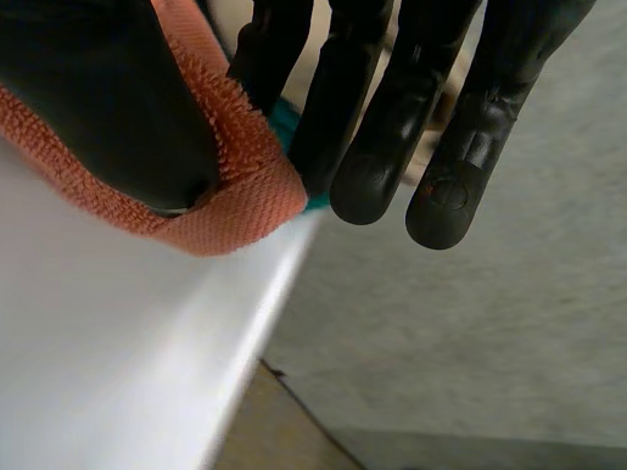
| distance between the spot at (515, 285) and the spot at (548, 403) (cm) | 31.6 |
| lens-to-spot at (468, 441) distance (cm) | 112.0 |
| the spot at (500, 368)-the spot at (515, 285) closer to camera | spot at (515, 285) |
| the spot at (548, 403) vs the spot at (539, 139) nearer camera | spot at (539, 139) |
